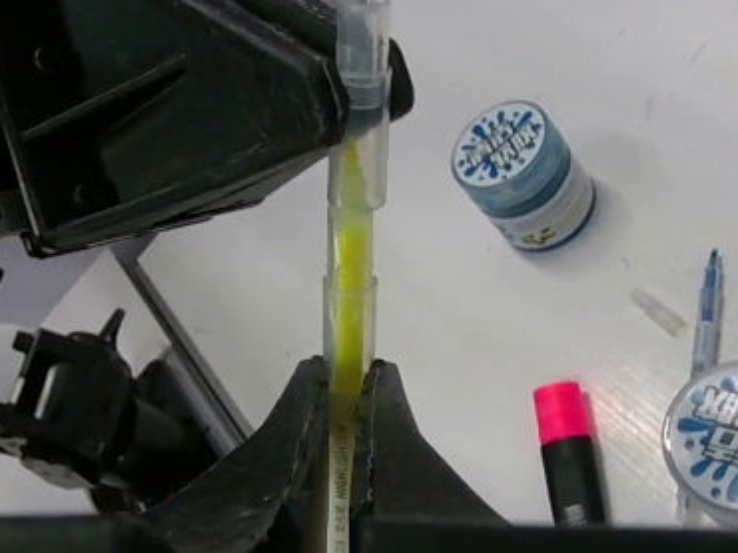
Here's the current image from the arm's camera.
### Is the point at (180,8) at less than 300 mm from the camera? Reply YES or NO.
YES.

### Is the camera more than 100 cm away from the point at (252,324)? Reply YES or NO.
NO.

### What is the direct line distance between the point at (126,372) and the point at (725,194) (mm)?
About 383 mm.

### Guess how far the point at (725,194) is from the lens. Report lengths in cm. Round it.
About 43 cm.

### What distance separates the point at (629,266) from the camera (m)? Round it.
About 0.44 m.

